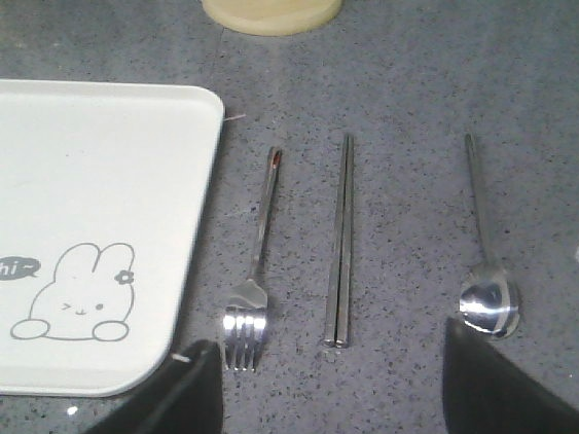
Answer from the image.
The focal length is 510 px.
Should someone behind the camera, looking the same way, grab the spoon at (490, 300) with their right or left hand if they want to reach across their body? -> left
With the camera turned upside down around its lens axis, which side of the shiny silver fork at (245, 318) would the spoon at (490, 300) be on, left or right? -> left
